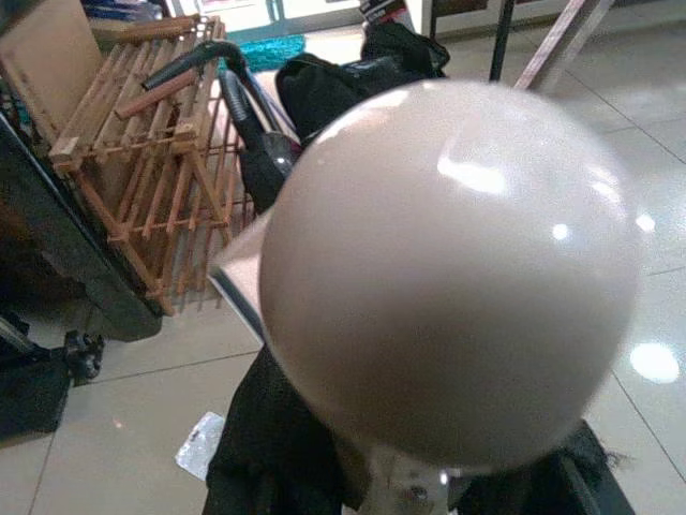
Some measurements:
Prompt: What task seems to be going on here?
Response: It's not certain, but the camera may be being moved around a room to pick up or tidy something on the floor.

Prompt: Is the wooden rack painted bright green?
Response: No, the rack is a brown wood colour.

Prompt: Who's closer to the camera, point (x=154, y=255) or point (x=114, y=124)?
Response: point (x=114, y=124)

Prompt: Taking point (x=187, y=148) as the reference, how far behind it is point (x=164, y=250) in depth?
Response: approximately 33.6 centimetres

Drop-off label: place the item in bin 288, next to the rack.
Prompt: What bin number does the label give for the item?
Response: The label says the item goes in bin 288.

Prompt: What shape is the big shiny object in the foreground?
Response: Round, like a ball

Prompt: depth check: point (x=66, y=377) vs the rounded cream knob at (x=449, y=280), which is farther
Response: point (x=66, y=377)

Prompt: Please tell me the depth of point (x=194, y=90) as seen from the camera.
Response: approximately 83.6 centimetres

